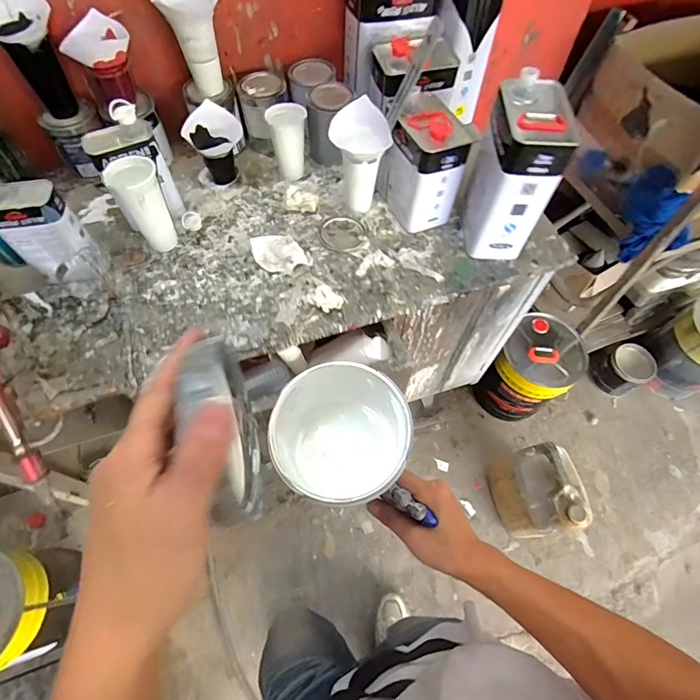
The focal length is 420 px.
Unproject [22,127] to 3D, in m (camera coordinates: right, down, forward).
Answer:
(-0.657, -0.446, 0.834)

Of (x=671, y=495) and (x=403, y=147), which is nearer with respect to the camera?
(x=403, y=147)

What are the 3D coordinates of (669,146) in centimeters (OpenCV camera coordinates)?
(66.3, -42.2, 86.2)

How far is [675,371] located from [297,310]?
53.53 inches

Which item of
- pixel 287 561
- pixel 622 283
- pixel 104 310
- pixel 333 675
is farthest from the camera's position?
pixel 287 561

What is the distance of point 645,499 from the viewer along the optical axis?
1.35m

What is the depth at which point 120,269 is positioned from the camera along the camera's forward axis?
798 millimetres

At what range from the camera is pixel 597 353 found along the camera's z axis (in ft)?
4.88

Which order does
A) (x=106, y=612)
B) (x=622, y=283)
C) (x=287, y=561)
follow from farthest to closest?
(x=287, y=561)
(x=622, y=283)
(x=106, y=612)

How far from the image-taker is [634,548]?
4.236ft

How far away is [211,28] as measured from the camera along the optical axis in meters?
0.76

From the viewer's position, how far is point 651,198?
3.086 ft

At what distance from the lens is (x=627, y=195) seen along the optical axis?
992 mm

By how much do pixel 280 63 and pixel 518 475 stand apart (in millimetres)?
1179

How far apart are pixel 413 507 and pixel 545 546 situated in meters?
1.17

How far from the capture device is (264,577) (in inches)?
49.63

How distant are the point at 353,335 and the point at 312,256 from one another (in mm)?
176

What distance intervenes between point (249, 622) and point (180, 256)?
3.468 ft

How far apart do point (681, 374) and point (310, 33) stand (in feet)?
4.91

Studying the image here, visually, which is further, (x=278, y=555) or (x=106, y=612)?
(x=278, y=555)

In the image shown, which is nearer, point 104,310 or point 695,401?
point 104,310

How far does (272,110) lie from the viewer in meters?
0.83

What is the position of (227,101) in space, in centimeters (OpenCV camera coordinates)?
(-25.9, -52.7, 88.0)
